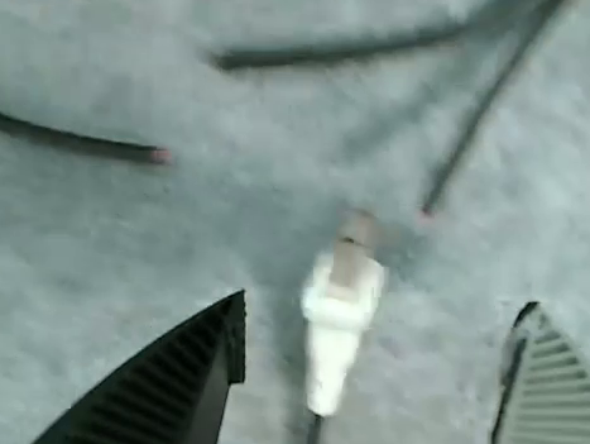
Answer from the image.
Operator: Which one is more in the foreground, point column 73, row 220 or point column 157, row 424?
Robot: Point column 157, row 424
Operator: Please tell me whether point column 470, row 214 or point column 115, row 442 is farther from the camera.
Robot: Point column 470, row 214
Operator: Note to self: check how much farther point column 315, row 228 is from the camera than point column 113, row 411.
Robot: Around 1.6 inches
Operator: quick q: point column 490, row 44 under 2 inches from the cam? Write 1 for yes and 0 for no.
Robot: 0
Operator: How far is point column 470, row 214 from point column 73, row 220?
Robot: Around 3.6 inches
Operator: What is the Euclidean distance between point column 113, row 411 and point column 315, row 228?
Robot: Around 2.4 inches
